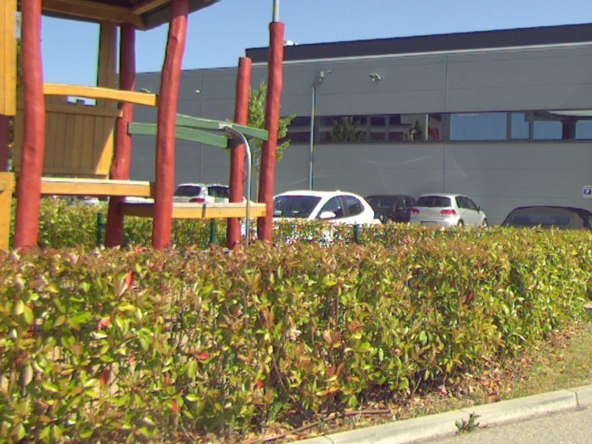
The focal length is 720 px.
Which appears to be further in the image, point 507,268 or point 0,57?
point 0,57

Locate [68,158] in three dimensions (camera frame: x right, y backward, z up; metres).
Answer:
(-2.32, -7.99, 0.65)

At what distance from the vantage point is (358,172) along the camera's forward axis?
29.9 metres

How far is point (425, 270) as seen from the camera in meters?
5.23

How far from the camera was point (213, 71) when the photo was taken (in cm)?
3377

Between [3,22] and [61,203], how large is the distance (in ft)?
22.7

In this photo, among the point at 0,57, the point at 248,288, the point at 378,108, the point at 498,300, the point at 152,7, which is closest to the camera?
the point at 248,288

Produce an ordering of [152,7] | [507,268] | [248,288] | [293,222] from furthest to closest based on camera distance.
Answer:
[293,222], [152,7], [507,268], [248,288]

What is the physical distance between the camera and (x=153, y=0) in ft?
26.6

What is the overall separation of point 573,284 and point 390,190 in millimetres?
21266

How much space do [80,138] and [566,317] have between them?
571cm

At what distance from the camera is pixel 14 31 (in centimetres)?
638

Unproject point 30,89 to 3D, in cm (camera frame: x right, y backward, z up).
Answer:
(-217, -641, 107)

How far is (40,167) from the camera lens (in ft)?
25.7

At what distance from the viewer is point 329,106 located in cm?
3053

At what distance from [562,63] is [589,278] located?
690 inches

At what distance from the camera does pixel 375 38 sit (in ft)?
203

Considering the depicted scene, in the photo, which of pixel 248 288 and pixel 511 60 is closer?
pixel 248 288

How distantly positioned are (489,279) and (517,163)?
2220 cm

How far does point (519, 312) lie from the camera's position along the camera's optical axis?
20.0 feet

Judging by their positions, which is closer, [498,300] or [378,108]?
[498,300]

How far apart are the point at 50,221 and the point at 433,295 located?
9.48 metres

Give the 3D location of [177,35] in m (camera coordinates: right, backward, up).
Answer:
(-1.09, -7.06, 1.70)
